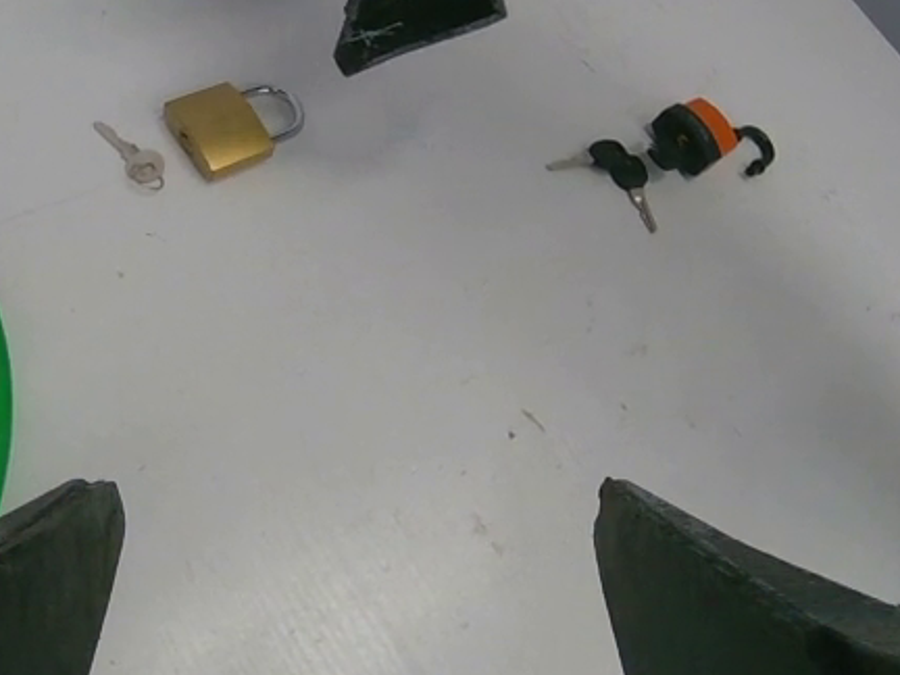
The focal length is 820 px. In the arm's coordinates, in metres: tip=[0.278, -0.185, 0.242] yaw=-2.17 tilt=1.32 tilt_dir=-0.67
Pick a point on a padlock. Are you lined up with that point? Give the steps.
Padlock: pixel (215, 123)
Where the gripper would land if it went straight down: (213, 651)
Gap right in the image ≈ -0.023 m
Gap up in the image ≈ 0.259 m
Image right, in the arm's axes = (cos(yaw), sin(yaw)) = (cos(-2.17), sin(-2.17)) = (-0.564, -0.826)
Image up, in the arm's axes = (-sin(yaw), cos(yaw)) = (0.826, -0.564)
Move = gap right × image right + gap up × image up = -0.023 × (-0.564, -0.826) + 0.259 × (0.826, -0.564) = (0.227, -0.127) m
New position = tip + move = (0.278, -0.185) + (0.227, -0.127) = (0.505, -0.312) m
Length of the move = √(0.227² + (-0.127)²) = 0.260 m
Lined up (within 0.02 m)? 0.260 ≥ 0.02, so no
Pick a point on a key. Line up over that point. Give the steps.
Key: pixel (146, 165)
Where the gripper would land if it went straight down: (213, 651)
Gap right in the image ≈ -0.055 m
Gap up in the image ≈ 0.238 m
Image right, in the arm's axes = (cos(yaw), sin(yaw)) = (cos(-2.17), sin(-2.17)) = (-0.564, -0.826)
Image up, in the arm's axes = (-sin(yaw), cos(yaw)) = (0.826, -0.564)
Move = gap right × image right + gap up × image up = -0.055 × (-0.564, -0.826) + 0.238 × (0.826, -0.564) = (0.228, -0.089) m
New position = tip + move = (0.278, -0.185) + (0.228, -0.089) = (0.506, -0.274) m
Length of the move = √(0.228² + (-0.089)²) = 0.245 m
Lined up before moving (within 0.02 m)? 0.245 ≥ 0.02, so no
